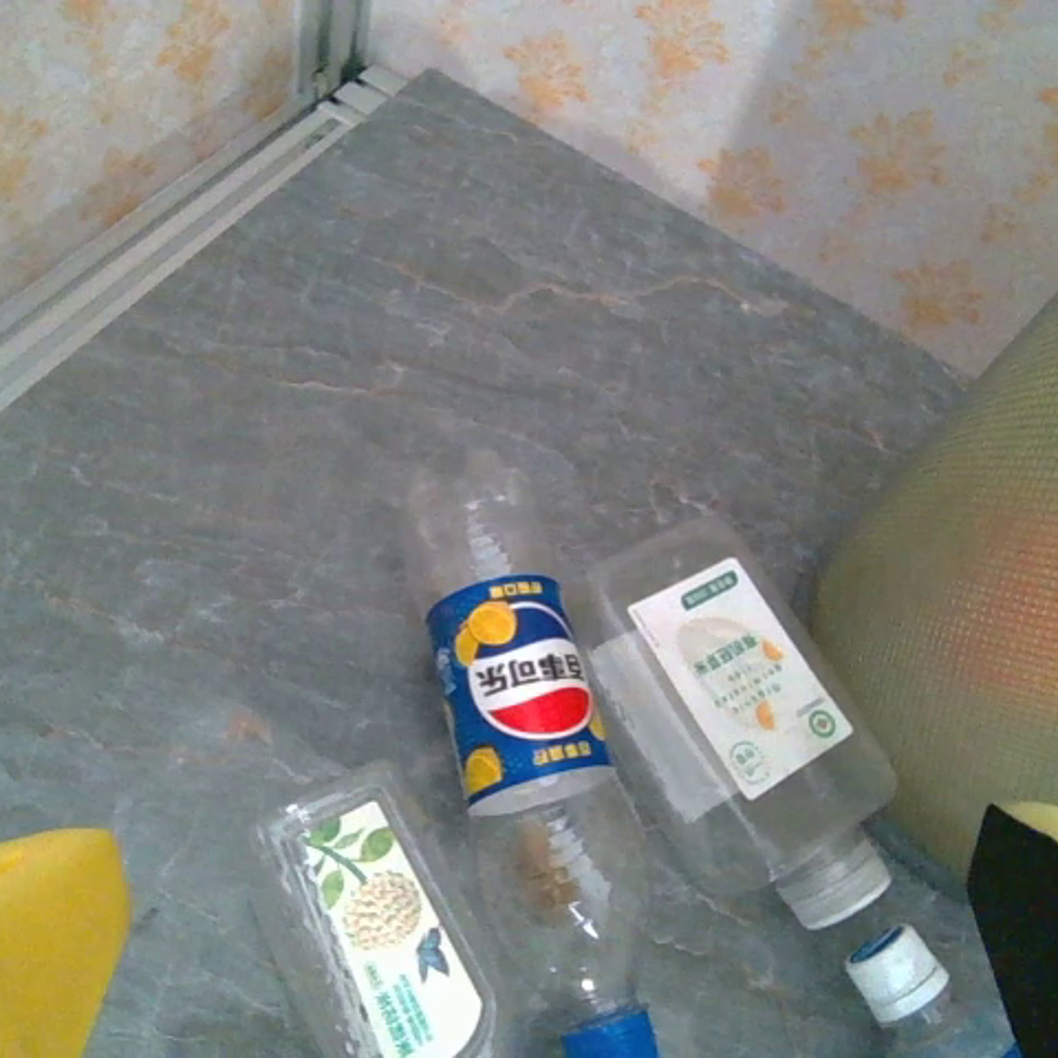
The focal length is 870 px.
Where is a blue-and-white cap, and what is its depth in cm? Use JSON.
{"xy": [893, 970], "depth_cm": 31.3}
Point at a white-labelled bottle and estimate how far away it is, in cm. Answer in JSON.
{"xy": [730, 695], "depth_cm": 34.3}
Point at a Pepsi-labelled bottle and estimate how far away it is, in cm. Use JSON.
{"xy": [512, 695], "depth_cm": 31.1}
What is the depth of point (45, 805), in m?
0.305
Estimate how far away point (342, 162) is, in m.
0.510
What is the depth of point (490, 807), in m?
0.304
